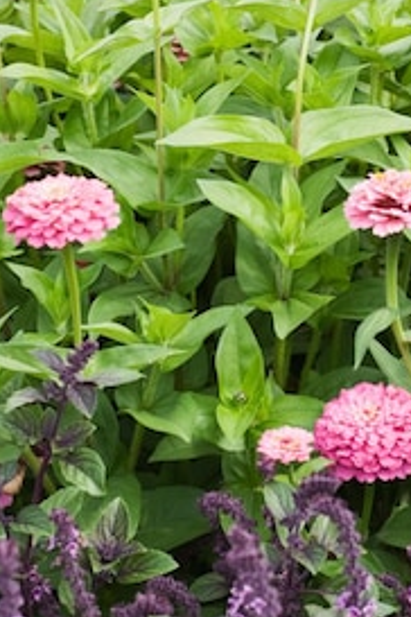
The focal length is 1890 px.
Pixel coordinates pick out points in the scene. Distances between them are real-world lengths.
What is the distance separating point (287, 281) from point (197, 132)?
215mm

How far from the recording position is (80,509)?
2.07 metres

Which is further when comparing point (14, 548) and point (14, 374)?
point (14, 374)

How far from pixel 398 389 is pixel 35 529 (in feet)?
1.36

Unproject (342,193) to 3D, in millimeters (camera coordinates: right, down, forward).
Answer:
(171, -145, 2361)

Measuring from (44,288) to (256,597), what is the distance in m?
0.56

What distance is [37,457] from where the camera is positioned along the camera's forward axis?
2.08 m

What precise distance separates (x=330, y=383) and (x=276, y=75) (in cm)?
39

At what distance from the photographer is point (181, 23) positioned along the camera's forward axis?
2.43 meters

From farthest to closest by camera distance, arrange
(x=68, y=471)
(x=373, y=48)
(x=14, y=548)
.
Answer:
(x=373, y=48), (x=68, y=471), (x=14, y=548)

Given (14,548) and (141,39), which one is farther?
(141,39)

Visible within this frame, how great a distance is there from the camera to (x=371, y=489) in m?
2.10

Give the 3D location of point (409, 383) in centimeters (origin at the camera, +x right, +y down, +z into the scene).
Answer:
(23, 8, 209)

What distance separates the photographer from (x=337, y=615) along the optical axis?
1801mm

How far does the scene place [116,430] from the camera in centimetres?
219

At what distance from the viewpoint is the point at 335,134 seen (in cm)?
213

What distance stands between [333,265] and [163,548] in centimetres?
38

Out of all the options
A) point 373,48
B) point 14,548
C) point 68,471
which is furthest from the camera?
point 373,48

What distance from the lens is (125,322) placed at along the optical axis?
2.29 m

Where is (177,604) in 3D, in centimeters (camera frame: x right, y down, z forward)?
(-3, 32, 208)

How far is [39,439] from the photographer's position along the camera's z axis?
1.99 m

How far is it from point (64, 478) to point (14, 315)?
1.36ft
